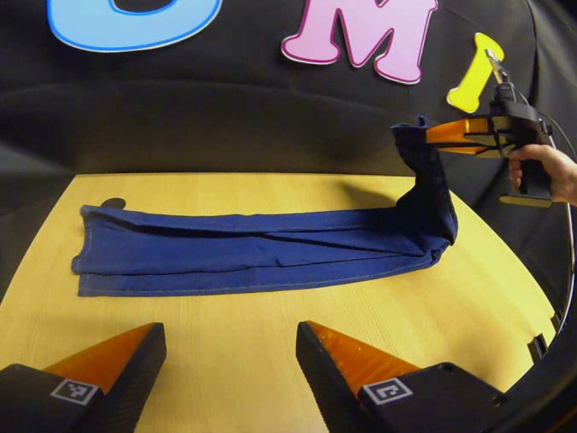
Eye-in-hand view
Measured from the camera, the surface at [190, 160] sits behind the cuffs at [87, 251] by 219mm.
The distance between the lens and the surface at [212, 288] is 381mm.
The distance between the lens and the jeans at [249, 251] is 459mm.
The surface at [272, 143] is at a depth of 604mm.
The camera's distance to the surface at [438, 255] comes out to 526mm.
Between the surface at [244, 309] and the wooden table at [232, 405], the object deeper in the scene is the surface at [244, 309].
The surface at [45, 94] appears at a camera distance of 295mm.
